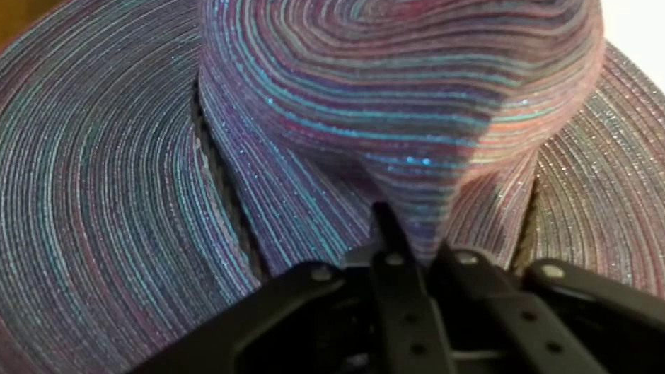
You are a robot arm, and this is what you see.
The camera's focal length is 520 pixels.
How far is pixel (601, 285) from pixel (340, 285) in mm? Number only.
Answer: 57
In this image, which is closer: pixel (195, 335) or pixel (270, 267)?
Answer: pixel (195, 335)
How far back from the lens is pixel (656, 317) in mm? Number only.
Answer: 107
